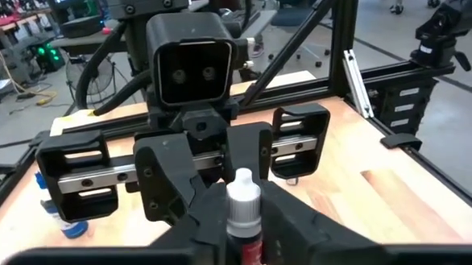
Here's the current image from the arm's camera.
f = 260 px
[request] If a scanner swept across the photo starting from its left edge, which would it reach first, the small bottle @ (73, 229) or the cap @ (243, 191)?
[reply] the small bottle
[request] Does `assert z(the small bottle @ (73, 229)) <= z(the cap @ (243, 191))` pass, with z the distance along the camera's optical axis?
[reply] no
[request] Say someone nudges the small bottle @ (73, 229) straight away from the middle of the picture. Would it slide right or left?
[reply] left
